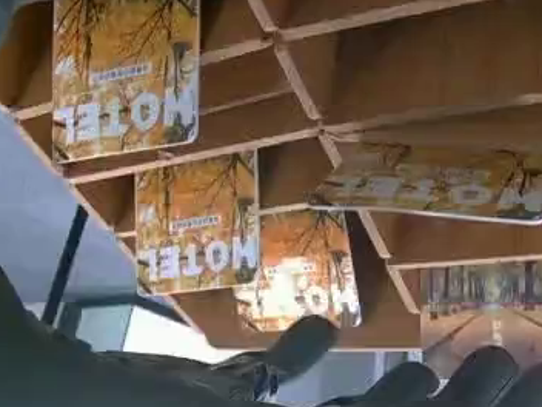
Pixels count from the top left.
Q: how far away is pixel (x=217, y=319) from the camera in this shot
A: Approximately 26.4cm.
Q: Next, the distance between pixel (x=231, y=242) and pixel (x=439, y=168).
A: Approximately 8.1cm.
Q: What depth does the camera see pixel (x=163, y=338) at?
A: Approximately 354.7cm.
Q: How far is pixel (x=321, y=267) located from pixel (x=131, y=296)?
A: Approximately 350.7cm.
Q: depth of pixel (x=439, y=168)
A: Approximately 15.4cm.
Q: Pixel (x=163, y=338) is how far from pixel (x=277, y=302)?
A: Approximately 340.9cm.
